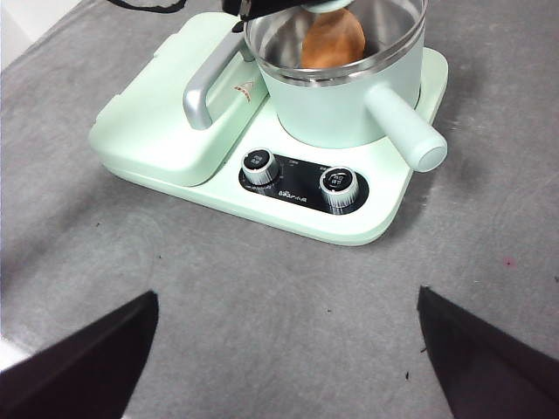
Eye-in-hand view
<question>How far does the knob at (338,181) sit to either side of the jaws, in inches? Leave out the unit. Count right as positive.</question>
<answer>1.8</answer>
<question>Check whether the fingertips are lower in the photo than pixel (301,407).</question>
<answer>no</answer>
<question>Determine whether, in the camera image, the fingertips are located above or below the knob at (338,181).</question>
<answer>below</answer>
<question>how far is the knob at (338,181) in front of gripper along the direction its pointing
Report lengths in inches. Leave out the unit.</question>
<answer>9.1</answer>
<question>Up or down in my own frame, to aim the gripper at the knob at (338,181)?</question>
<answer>down</answer>
